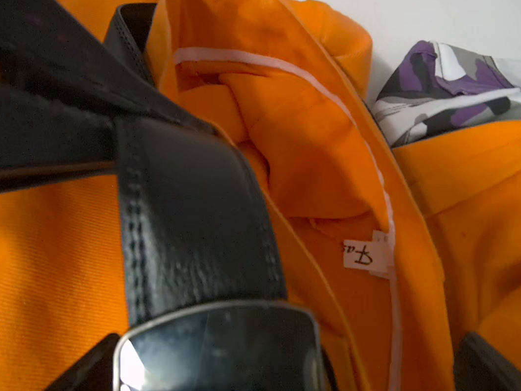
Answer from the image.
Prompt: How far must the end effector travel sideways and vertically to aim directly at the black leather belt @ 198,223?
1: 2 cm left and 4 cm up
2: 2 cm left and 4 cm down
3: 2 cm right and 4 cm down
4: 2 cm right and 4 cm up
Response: 1

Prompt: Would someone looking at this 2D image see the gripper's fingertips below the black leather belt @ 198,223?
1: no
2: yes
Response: 2

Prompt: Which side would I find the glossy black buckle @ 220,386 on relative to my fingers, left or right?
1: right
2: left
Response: 2

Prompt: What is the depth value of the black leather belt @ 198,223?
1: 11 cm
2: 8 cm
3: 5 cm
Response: 2

